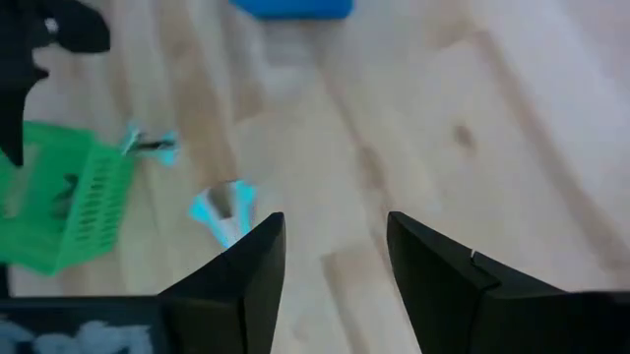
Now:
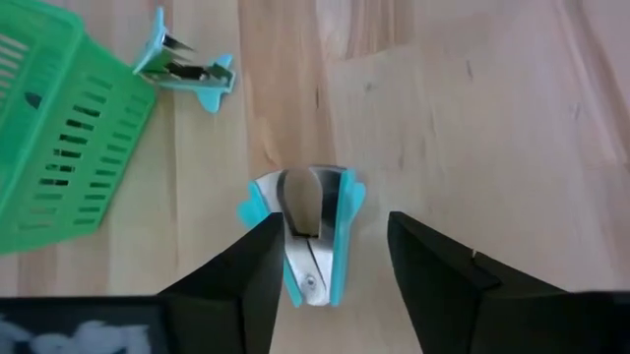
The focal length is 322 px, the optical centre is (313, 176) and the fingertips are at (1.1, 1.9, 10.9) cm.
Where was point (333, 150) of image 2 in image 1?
[235, 171]
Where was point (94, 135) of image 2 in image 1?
[105, 190]
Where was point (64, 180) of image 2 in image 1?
[92, 219]
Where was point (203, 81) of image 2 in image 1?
[160, 149]
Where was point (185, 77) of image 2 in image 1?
[149, 149]
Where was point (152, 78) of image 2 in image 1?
[131, 153]
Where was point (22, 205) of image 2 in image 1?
[73, 235]
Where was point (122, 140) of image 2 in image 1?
[120, 190]
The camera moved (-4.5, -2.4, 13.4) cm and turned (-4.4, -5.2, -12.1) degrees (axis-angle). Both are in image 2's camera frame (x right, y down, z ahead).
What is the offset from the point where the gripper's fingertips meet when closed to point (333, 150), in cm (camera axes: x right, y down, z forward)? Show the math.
In image 1: (235, 171)
Lens distortion: small
Corrected for the turn = (235, 171) rotated by (4.4, 5.2, 12.1) degrees = (270, 134)
Shift in x = 270 - 333 = -63 px
Pixels from centre = 270 - 313 = -43 px
Depth = (focal length × move right - pixels from centre × move ahead) / shift = (322 × (-4.5) - (-43) × 13.4) / (-63) = (-1449 - (-576.2)) / (-63) = -872.8 / (-63) = 13.9 cm
Right of the camera = (x - centre x) × depth / focal length = (333 - 313) × 13.9 / 322 = 0.9 cm
Down from the camera = (y - centre y) × depth / focal length = (150 - 176) × 13.9 / 322 = -1.1 cm
Offset = (right, down, depth) - fingertips = (0.9, -1.1, 13.9) - (1.1, 1.9, 10.9) = (-0.2, -3.0, 3.0) cm
Between the fingers? no
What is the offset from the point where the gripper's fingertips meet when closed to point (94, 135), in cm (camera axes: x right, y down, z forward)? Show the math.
In image 1: (105, 190)
Lens distortion: small
Corrected for the turn = (105, 190) rotated by (4.4, 5.2, 12.1) degrees = (147, 126)
Shift in x = 147 - 94 = 53 px
Pixels from centre = 147 - 313 = -166 px
Depth = (focal length × move right - pixels from centre × move ahead) / shift = (322 × (-4.5) - (-166) × 13.4) / 53 = (-1449 - (-2224.4)) / 53 = 775.4 / 53 = 14.6 cm
Right of the camera = (x - centre x) × depth / focal length = (94 - 313) × 14.6 / 322 = -9.9 cm
Down from the camera = (y - centre y) × depth / focal length = (135 - 176) × 14.6 / 322 = -1.9 cm
Offset = (right, down, depth) - fingertips = (-9.9, -1.9, 14.6) - (1.1, 1.9, 10.9) = (-11.0, -3.8, 3.7) cm
Between the fingers? no
